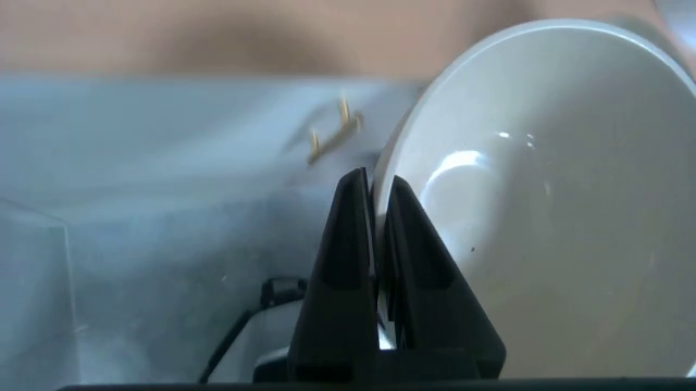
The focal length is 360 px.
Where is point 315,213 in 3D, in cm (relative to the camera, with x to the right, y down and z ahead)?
(-8.9, 3.8, 104.2)

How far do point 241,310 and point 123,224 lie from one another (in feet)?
1.163

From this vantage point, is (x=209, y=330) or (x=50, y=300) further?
(x=209, y=330)

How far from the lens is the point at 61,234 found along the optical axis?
74.2 cm

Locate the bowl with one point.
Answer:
[545,196]

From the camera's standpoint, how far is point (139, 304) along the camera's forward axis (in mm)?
833

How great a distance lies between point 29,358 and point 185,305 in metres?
0.315

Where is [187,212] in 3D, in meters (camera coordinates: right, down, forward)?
(-0.400, 0.030, 0.893)

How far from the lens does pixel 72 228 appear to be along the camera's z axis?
77.6cm

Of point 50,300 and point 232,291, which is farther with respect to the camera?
point 232,291

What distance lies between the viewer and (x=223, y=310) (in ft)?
2.983

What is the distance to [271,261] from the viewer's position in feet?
3.188

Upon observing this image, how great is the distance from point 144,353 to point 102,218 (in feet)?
1.088

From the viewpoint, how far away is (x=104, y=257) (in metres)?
0.809

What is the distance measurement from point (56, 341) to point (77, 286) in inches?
5.12

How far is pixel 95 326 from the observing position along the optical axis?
795 mm

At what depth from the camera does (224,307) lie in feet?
2.988
